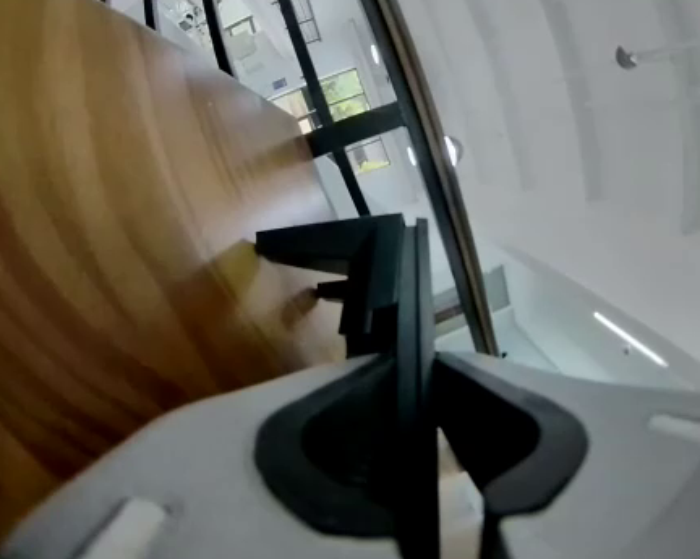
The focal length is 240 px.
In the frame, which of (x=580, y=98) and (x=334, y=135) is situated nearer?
(x=334, y=135)

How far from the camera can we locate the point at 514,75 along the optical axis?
2.37 m

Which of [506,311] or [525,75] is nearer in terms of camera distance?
[525,75]

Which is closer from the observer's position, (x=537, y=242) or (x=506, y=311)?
(x=537, y=242)

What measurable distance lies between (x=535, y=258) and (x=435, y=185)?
2.58 meters

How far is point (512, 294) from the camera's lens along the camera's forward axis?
12.268ft

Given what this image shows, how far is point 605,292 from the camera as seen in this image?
1390mm

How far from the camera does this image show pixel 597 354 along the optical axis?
2312 mm

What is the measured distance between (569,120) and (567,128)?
0.398ft

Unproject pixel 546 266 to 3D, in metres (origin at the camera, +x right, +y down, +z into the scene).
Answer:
(2.091, -0.068, 2.111)

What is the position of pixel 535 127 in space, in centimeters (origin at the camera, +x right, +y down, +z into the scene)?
(277.0, -228.8, 257.7)

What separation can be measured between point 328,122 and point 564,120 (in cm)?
375.7

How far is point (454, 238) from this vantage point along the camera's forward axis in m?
0.57

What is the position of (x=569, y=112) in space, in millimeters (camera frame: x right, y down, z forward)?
(2829, -2151, 1922)

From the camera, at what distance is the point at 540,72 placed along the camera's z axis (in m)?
1.95

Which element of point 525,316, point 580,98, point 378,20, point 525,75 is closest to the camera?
point 378,20

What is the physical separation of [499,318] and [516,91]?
12.877 ft

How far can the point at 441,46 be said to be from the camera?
3.31m

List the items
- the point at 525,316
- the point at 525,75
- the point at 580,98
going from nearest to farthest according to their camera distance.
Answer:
the point at 580,98
the point at 525,75
the point at 525,316

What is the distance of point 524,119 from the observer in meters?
2.69

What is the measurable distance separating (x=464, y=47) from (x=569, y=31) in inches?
85.75

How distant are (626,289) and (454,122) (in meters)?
4.73

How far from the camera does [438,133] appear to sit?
45.5 cm
